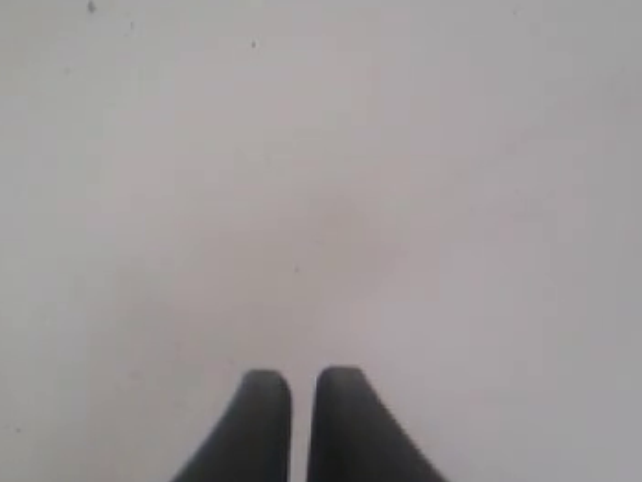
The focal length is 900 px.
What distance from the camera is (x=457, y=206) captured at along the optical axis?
1.885 feet

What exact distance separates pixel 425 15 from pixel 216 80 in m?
0.135

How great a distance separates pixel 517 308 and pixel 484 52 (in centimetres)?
16.4

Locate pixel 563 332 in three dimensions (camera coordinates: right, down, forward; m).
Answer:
(0.157, 0.059, 0.589)

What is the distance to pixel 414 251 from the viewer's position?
0.577 m

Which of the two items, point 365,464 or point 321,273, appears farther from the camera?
point 321,273

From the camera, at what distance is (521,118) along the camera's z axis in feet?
1.869

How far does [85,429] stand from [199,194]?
18.0cm

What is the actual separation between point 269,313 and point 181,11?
195mm

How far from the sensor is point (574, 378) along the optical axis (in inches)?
23.36

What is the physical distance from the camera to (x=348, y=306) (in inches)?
22.82

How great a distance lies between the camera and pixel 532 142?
22.53 inches

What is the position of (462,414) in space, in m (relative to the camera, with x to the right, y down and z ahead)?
(0.092, 0.113, 0.592)

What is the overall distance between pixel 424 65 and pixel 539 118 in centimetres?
8.1

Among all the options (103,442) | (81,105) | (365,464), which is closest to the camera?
(365,464)

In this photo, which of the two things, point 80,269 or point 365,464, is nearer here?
point 365,464

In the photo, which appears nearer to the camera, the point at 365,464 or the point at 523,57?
the point at 365,464

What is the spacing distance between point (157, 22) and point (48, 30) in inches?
2.52

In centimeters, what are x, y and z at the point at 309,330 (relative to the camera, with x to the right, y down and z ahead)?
(-0.7, 5.7, 58.1)

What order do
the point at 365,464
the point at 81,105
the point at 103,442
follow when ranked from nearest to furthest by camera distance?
the point at 365,464
the point at 81,105
the point at 103,442

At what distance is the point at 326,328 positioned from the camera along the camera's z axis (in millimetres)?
581

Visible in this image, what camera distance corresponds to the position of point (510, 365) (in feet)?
1.933

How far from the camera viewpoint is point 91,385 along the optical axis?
1.979 feet
